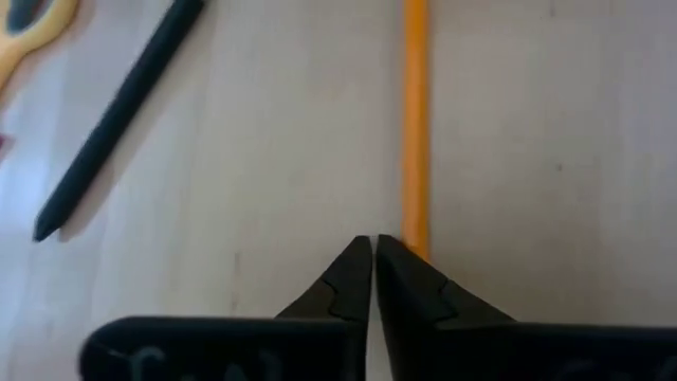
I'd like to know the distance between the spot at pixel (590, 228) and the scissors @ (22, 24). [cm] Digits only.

27.7

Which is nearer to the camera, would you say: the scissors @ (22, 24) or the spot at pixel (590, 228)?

spot at pixel (590, 228)

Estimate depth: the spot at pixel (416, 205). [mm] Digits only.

105

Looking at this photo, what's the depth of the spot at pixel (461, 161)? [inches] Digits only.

4.1

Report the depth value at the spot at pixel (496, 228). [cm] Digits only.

9.9

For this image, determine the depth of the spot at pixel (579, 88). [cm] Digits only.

9.7

